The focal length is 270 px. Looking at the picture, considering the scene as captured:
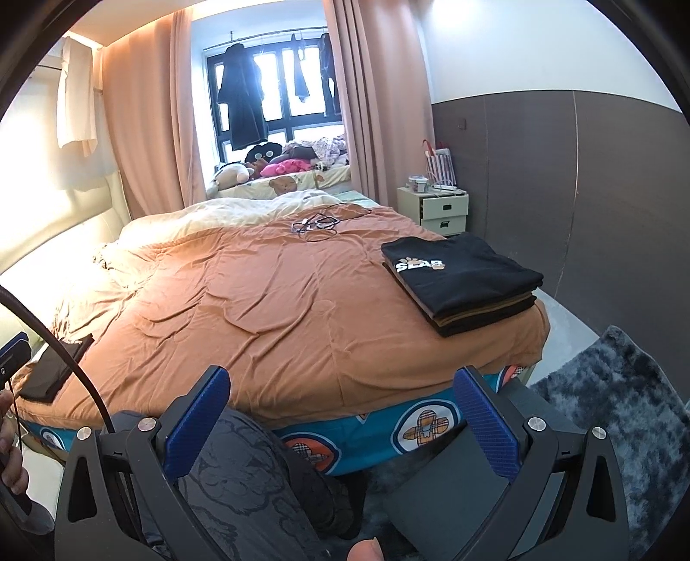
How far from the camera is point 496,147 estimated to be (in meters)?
1.271

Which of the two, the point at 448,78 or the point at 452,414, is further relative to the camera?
the point at 448,78

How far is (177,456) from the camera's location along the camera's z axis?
0.059 metres

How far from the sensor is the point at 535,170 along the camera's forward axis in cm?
107.5

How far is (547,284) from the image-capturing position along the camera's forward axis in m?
1.222

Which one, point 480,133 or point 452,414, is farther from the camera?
point 480,133

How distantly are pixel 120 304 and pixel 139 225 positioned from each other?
74.2 cm

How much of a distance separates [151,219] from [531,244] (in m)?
2.098

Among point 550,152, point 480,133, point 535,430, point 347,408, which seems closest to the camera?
point 535,430

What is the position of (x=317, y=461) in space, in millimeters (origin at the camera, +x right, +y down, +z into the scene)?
(-40, 309, 404)

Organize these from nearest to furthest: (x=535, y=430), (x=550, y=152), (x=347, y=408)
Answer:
(x=535, y=430)
(x=347, y=408)
(x=550, y=152)

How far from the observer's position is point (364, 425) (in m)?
0.390

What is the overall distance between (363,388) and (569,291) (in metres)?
1.441

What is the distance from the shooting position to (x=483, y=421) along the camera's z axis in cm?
7.9

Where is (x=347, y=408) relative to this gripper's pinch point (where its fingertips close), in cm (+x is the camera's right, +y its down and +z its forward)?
(1.0, 13.8, 23.1)

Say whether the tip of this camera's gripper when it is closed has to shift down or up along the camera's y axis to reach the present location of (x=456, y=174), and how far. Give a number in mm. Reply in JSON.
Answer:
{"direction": "up", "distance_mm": 855}

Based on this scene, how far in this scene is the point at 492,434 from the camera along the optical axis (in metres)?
0.071

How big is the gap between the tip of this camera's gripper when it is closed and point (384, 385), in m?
0.247

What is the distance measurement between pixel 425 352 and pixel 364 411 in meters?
0.126

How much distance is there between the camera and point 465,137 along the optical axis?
4.818 ft

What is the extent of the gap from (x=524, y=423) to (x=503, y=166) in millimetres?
1716

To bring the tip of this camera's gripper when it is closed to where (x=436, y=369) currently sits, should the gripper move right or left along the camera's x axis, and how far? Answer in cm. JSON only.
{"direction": "right", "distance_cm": 14.0}

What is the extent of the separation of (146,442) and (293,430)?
36.6cm

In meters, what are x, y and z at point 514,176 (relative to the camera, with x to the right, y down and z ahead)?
(1.028, -0.659, 1.231)

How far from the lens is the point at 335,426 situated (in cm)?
38.1

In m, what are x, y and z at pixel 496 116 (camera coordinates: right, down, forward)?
(0.946, -1.040, 1.163)

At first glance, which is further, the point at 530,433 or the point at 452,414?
the point at 452,414
